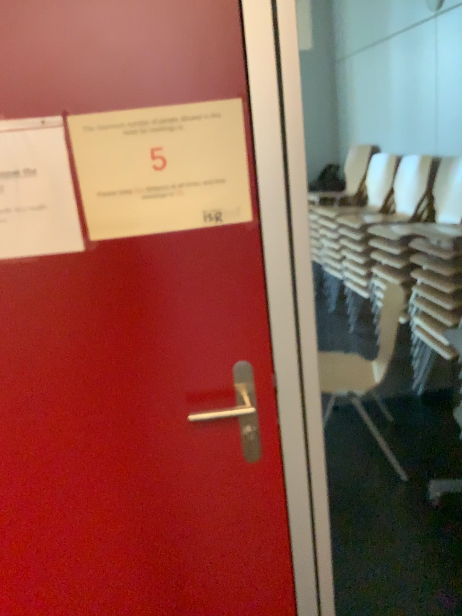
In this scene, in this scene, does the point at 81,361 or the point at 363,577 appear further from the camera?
the point at 363,577

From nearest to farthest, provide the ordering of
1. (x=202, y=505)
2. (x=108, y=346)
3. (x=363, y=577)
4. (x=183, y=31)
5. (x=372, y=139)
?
(x=183, y=31)
(x=108, y=346)
(x=202, y=505)
(x=363, y=577)
(x=372, y=139)

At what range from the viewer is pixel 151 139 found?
904 millimetres

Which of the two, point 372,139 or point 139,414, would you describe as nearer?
point 139,414

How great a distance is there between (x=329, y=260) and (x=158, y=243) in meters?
2.24

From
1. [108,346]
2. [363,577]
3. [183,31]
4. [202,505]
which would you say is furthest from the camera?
[363,577]

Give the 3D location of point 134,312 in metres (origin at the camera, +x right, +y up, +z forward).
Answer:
(-0.18, -0.02, 0.99)

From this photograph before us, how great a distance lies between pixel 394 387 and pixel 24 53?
2756mm

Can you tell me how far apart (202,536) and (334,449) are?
63.8 inches

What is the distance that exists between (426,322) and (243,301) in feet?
7.02

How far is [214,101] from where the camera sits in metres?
0.90

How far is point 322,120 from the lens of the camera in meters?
2.51

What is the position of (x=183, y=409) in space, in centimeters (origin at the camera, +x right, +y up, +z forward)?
(-10, -22, 106)

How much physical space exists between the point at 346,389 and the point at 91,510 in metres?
1.55

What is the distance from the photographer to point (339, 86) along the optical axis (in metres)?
2.51

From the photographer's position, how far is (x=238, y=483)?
1.13 metres

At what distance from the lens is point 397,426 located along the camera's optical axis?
276cm

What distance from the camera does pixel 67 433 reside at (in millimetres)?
1045

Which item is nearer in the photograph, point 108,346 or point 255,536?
point 108,346

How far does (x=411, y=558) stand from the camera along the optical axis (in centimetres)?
195

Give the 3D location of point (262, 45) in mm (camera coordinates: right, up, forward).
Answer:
(55, 431, 882)

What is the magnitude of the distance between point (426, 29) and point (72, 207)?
114 inches

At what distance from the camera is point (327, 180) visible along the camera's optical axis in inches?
101
